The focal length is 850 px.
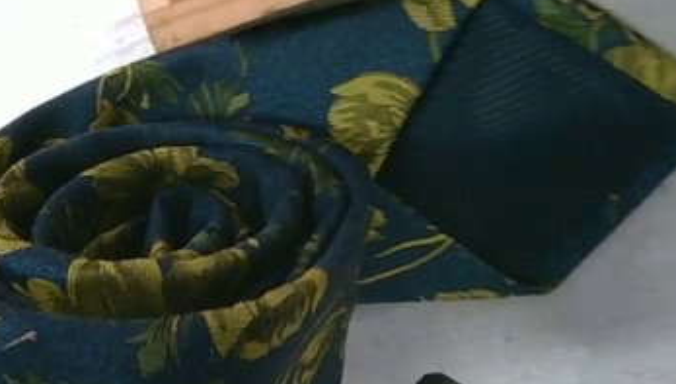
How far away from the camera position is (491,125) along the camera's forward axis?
0.592 ft

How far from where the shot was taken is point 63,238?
146 mm

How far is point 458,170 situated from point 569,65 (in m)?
0.029

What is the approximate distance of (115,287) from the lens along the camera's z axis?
0.398ft

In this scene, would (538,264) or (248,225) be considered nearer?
(248,225)

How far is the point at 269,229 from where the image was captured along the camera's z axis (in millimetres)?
137

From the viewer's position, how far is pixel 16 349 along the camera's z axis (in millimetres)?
110

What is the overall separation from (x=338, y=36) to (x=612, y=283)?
0.079 meters

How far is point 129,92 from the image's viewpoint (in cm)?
17.6

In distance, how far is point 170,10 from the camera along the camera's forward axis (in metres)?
0.144

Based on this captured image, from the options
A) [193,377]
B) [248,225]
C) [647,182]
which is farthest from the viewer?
[647,182]

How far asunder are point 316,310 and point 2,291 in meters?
0.048

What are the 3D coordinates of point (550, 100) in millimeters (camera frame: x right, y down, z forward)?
(41, -17, 177)

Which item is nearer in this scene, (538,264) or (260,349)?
(260,349)

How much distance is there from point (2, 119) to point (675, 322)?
0.545 ft

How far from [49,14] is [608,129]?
0.421ft

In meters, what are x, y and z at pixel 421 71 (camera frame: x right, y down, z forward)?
(0.016, -0.024, 0.178)

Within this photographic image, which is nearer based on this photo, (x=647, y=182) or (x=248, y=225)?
(x=248, y=225)

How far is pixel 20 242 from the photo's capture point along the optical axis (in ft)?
0.420

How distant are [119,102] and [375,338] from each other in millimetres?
82

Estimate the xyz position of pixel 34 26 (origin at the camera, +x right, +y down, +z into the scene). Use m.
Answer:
(-0.074, -0.040, 0.203)

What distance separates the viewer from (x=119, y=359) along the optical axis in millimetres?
109

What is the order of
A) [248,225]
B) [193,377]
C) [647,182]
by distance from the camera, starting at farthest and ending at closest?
[647,182]
[248,225]
[193,377]
